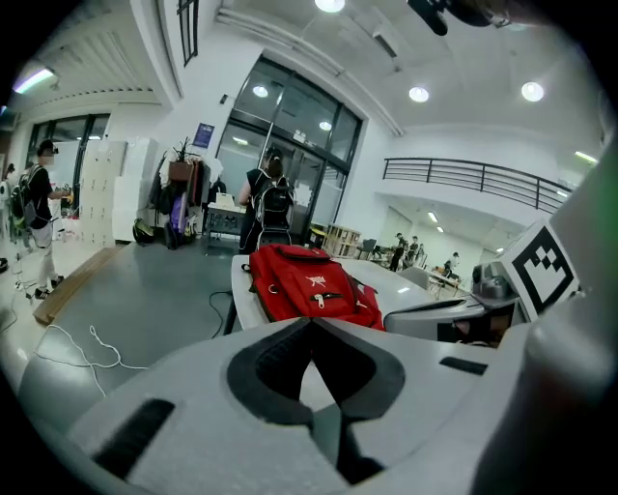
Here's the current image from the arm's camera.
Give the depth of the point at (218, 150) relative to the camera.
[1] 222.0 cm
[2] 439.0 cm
1
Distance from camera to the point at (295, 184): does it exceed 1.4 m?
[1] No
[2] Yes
2
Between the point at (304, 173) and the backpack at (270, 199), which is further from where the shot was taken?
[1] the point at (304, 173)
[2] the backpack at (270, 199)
1
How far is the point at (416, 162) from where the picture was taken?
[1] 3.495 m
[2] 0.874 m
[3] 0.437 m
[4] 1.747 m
1
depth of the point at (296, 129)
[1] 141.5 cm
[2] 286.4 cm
2
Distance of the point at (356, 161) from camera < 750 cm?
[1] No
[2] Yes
2
